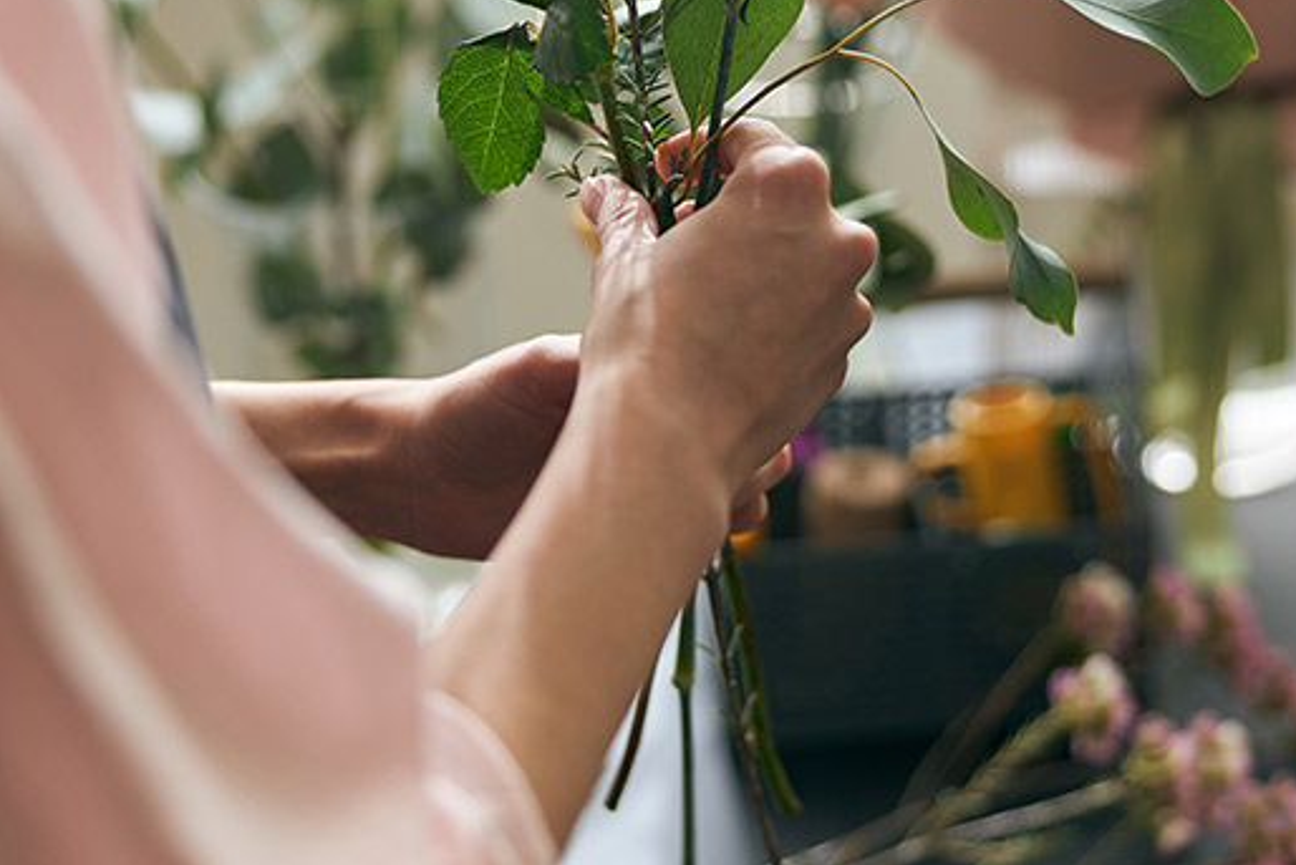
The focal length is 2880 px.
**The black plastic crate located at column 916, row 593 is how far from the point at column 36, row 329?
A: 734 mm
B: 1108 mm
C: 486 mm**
A: 734 mm

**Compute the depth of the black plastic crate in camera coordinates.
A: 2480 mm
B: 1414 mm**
B: 1414 mm

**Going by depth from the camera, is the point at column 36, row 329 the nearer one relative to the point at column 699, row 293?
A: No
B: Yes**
B: Yes

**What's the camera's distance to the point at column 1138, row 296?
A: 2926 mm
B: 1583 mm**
B: 1583 mm

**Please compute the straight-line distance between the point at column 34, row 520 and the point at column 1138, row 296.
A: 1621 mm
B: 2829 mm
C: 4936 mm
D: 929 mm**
D: 929 mm

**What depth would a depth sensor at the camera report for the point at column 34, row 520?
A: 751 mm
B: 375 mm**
A: 751 mm

